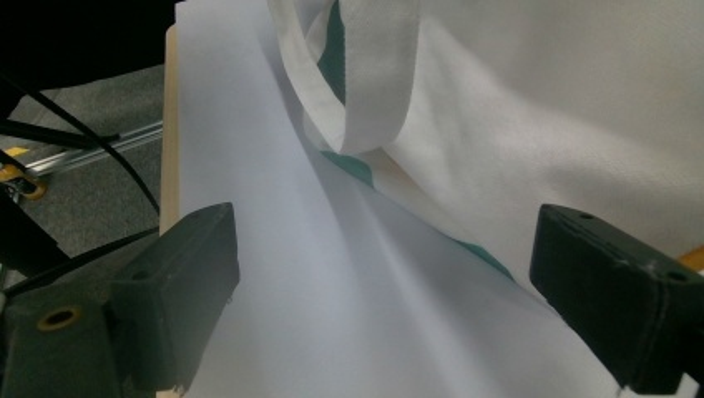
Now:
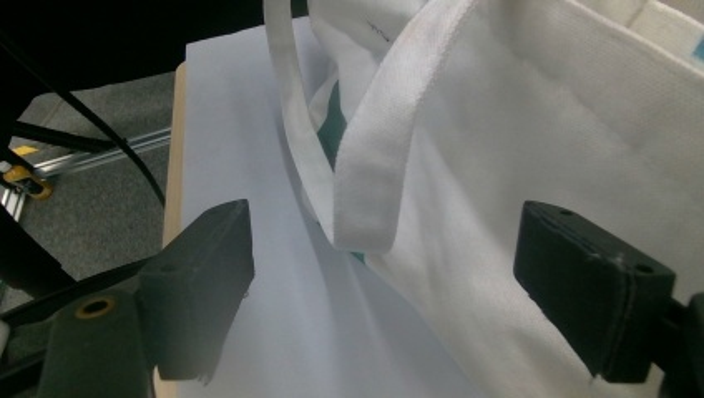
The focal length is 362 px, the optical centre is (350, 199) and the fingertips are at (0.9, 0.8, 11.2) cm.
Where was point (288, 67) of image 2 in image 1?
[282, 3]
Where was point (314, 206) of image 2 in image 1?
[319, 127]
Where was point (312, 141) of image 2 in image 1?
[312, 71]
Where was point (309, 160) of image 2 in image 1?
[310, 87]
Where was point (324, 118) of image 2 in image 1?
[324, 45]
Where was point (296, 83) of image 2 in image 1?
[291, 17]
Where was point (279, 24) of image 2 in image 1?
out of view
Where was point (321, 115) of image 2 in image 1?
[319, 46]
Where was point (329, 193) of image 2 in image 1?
[334, 113]
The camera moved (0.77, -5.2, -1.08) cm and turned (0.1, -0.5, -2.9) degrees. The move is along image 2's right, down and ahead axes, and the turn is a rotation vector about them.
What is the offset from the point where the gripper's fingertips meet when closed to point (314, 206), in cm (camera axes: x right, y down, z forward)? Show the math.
Match in image 1: (319, 127)
Lens distortion: small
Corrected for the turn = (319, 127) rotated by (-0.1, 0.5, 2.9) degrees = (326, 126)
Disparity in y = 126 - 206 = -80 px
Pixels from centre = 126 - 199 = -73 px
Depth = (focal length · move down - pixels from centre · move ahead) / disparity = (362 · (-5.2) - (-73) · (-1.08)) / (-80) = (-1882.4 - 78.84) / (-80) = -1961.24 / (-80) = 24.5 cm
Right of the camera = (x - centre x) · depth / focal length = (314 - 350) · 24.5 / 362 = -2.4 cm
Down from the camera = (y - centre y) · depth / focal length = (206 - 199) · 24.5 / 362 = 0.5 cm
From the fingertips = (right, down, depth) - fingertips = (-2.4, 0.5, 24.5) - (0.9, 0.8, 11.2) = (-3.3, -0.3, 13.3) cm
If I closed now, would that point be between the fingertips? no
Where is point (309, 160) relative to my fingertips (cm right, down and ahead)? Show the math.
Match in image 1: (310, 87)
Lens distortion: small
Corrected for the turn = (310, 87) rotated by (-0.1, 0.5, 2.9) degrees = (319, 86)
Disparity in y = 86 - 160 = -74 px
Pixels from centre = 86 - 199 = -113 px
Depth = (focal length · move down - pixels from centre · move ahead) / disparity = (362 · (-5.2) - (-113) · (-1.08)) / (-74) = (-1882.4 - 122.04) / (-74) = -2004.44 / (-74) = 27.1 cm
Right of the camera = (x - centre x) · depth / focal length = (309 - 350) · 27.1 / 362 = -3.1 cm
Down from the camera = (y - centre y) · depth / focal length = (160 - 199) · 27.1 / 362 = -2.9 cm
From the fingertips = (right, down, depth) - fingertips = (-3.1, -2.9, 27.1) - (0.9, 0.8, 11.2) = (-4.0, -3.7, 15.9) cm
If I closed now, would that point be between the fingertips? no
